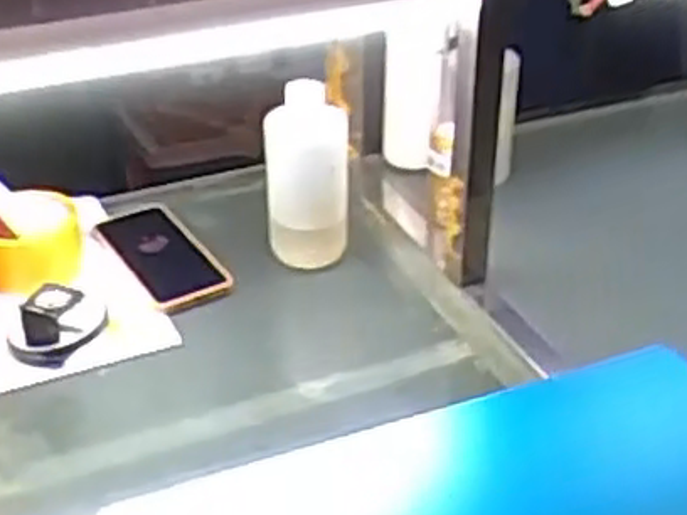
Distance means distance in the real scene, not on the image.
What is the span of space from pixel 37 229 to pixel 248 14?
12.20 inches

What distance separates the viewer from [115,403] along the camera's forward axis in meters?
0.871

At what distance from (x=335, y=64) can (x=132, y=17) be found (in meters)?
0.362

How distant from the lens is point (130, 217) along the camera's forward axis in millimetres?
1096

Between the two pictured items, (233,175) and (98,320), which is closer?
(98,320)

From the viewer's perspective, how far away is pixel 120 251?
3.411 feet

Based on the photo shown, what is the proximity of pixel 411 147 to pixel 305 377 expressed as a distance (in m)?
0.446

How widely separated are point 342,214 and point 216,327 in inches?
6.73

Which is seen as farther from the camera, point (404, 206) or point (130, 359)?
point (404, 206)

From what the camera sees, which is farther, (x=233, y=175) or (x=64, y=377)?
(x=233, y=175)

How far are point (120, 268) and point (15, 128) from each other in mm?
187

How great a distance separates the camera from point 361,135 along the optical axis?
1.248 meters

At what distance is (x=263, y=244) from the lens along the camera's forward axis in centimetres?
106.0

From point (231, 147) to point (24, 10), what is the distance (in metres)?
0.447

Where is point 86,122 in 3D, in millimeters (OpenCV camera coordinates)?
(-252, -132, 1079)

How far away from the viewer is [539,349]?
1.031 m

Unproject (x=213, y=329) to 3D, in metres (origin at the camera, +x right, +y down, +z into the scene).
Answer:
(-0.114, 0.062, 0.948)

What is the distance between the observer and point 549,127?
1.309 metres

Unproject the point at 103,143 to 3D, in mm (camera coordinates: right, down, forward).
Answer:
(-247, -117, 1132)

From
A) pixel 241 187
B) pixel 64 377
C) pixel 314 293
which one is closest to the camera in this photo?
pixel 64 377

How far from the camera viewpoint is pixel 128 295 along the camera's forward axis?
0.961 metres

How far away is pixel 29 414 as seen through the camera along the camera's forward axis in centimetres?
86.9

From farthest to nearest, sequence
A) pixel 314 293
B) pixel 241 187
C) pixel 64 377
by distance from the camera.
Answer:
pixel 241 187, pixel 314 293, pixel 64 377
